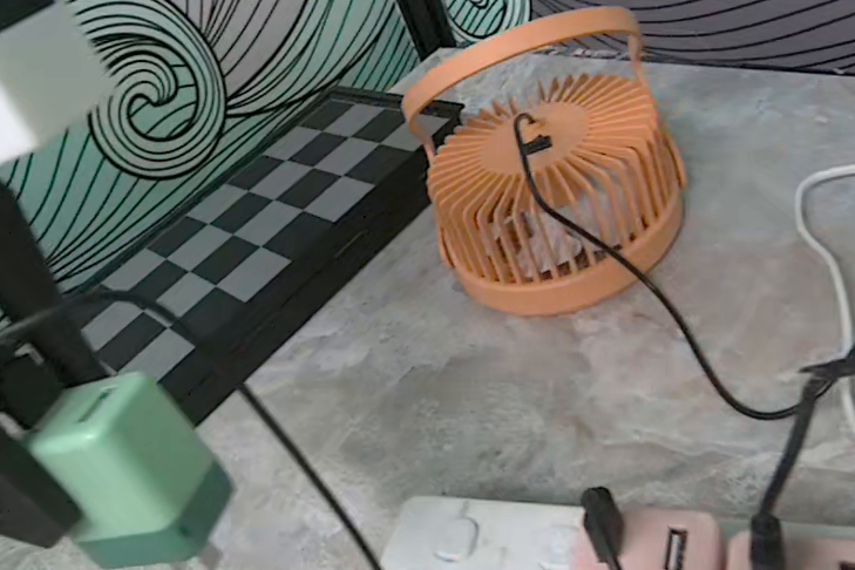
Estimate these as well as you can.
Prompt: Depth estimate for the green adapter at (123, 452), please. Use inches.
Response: 7.7

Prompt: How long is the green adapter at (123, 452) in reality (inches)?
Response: 2.1

